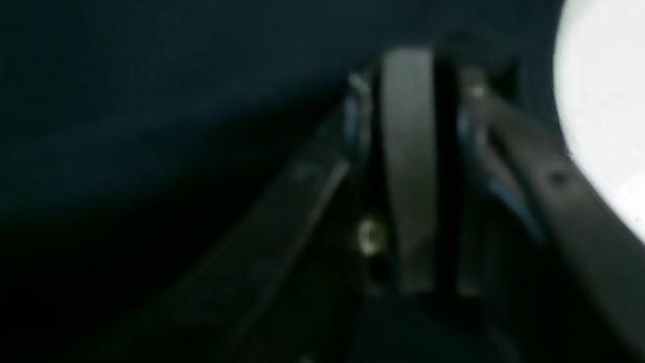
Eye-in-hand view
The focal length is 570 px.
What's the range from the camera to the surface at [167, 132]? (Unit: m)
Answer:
0.227 m.
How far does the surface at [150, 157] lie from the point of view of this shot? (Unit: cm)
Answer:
22.1 cm.
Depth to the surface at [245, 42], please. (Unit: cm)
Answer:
25.2 cm.
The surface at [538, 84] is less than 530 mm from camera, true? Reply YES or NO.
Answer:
YES.
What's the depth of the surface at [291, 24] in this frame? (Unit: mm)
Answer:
251 mm.
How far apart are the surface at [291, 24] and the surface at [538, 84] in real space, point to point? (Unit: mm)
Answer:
109 mm.
